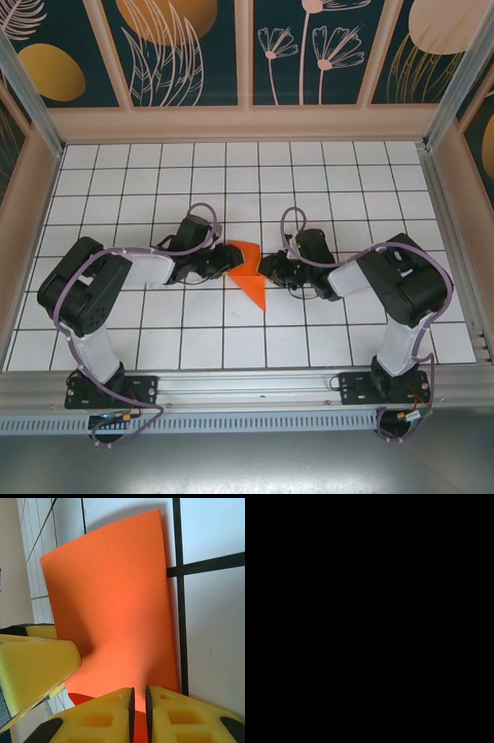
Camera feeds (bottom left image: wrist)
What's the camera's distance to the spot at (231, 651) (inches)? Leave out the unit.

2.4

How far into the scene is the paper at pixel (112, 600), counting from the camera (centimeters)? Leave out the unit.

10.1

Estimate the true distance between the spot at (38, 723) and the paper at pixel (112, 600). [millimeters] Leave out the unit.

742

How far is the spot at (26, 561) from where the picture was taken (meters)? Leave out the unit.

0.582

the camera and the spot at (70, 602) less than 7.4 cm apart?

no

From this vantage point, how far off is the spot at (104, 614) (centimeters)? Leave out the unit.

10.6

